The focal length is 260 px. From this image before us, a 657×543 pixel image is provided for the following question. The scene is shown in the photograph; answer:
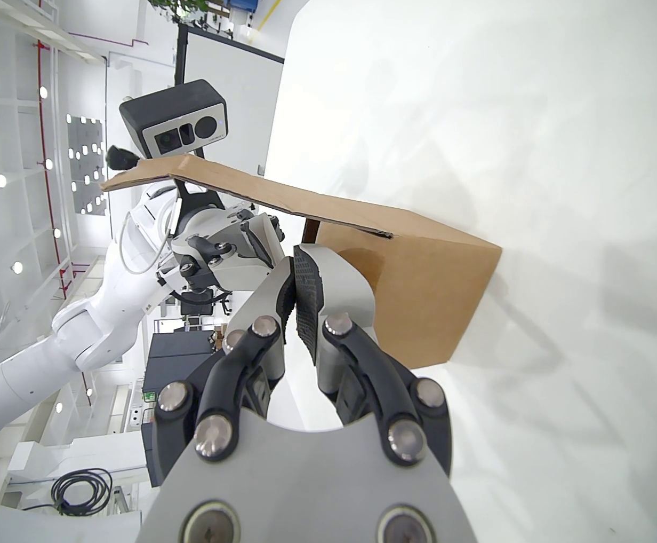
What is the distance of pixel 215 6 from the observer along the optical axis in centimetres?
344.6

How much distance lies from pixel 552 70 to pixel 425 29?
0.12 metres

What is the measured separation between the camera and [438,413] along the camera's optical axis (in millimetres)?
70

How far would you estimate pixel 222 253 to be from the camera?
0.585 ft

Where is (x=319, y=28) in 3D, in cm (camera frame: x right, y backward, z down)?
(-1.4, -35.7, -37.1)

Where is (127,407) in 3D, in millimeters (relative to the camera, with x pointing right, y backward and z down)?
(-3902, -4655, 2639)

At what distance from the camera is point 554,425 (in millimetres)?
118

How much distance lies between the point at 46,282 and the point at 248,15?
233.40 inches

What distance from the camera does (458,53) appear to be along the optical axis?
0.535 ft

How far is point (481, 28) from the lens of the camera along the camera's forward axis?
148 millimetres

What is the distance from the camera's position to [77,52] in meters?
3.89

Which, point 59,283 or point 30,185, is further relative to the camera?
point 59,283

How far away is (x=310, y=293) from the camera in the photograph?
0.10m

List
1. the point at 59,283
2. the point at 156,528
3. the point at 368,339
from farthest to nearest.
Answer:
the point at 59,283 > the point at 368,339 > the point at 156,528

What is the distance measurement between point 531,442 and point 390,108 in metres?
0.26

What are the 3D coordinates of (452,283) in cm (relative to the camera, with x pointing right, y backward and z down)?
(6.4, -13.7, 0.6)

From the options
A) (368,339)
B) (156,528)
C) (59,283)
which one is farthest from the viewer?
(59,283)

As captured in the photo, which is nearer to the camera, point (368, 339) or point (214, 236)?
point (368, 339)

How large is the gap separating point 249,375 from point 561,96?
0.598 ft

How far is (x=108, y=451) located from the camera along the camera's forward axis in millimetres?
4345

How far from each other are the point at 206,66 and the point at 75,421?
22.012 feet

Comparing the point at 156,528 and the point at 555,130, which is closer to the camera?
the point at 156,528

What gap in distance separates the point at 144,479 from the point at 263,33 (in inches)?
292.34
